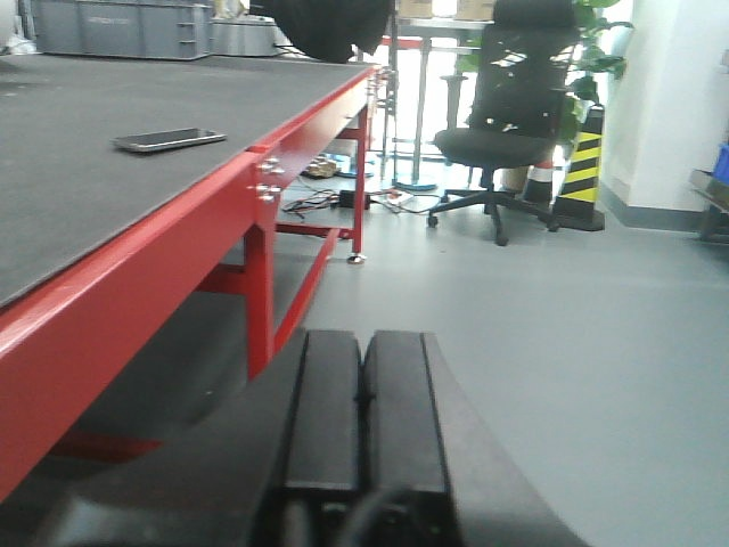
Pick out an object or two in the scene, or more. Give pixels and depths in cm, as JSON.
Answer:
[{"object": "phone", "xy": [170, 139], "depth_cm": 87.6}]

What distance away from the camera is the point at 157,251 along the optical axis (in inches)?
21.22

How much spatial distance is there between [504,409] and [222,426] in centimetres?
152.8

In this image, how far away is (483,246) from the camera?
2.57 m

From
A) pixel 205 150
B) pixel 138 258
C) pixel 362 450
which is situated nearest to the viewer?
pixel 362 450

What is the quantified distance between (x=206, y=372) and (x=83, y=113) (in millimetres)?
818

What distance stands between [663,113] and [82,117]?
2565 mm

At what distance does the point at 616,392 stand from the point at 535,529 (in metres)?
1.71

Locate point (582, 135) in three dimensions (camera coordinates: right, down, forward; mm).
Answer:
(1125, -542, 2758)

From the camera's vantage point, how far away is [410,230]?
274.8 cm

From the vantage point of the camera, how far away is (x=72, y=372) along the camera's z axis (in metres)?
0.40

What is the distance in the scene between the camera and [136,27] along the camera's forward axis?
6.829 feet

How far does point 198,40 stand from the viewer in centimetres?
220.1

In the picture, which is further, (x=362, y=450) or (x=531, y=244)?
(x=531, y=244)

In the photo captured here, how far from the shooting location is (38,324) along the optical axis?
1.136 feet

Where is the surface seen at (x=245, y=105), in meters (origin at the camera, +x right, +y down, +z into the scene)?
(-0.242, -0.317, 1.265)

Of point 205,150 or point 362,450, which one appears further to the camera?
point 205,150

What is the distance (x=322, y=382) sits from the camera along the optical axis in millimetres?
102
